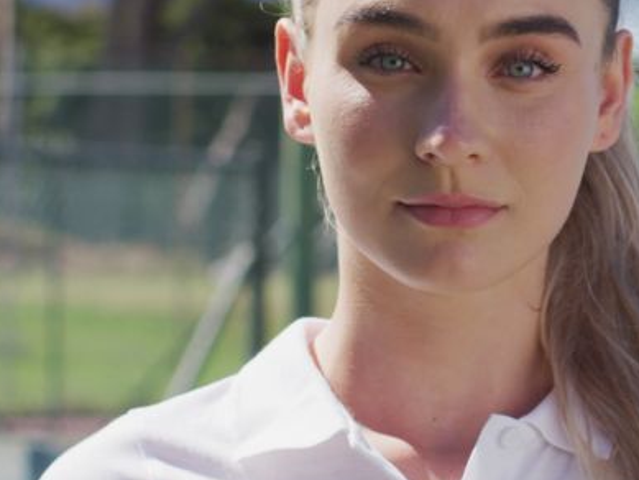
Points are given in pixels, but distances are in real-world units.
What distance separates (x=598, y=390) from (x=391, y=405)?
178 mm

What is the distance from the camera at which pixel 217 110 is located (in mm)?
29600

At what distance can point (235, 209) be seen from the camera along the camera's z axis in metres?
17.3

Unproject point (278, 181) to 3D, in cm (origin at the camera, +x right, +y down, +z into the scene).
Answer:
(-40, -57, 2220)

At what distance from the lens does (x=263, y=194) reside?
820cm

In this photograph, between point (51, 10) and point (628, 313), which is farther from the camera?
point (51, 10)

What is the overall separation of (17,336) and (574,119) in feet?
46.4

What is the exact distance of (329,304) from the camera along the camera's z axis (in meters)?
11.7

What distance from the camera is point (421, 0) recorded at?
168 cm

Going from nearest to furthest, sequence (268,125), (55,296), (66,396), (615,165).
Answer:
(615,165) < (55,296) < (66,396) < (268,125)

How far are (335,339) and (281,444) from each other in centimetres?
17

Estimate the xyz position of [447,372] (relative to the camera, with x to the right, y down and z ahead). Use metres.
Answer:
(0.10, 0.11, 1.82)

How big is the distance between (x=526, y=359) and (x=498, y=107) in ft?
0.92

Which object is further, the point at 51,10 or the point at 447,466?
the point at 51,10

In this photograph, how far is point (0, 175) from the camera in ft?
42.4

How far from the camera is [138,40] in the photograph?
140 feet

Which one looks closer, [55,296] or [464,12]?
[464,12]

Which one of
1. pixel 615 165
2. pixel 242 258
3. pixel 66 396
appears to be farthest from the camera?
pixel 66 396

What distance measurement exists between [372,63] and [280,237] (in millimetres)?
13561

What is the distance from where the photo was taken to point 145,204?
1717cm

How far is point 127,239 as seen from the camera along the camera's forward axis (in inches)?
662

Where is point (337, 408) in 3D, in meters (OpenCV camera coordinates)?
(0.01, 0.13, 1.76)

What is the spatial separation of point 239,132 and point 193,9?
20.1 meters
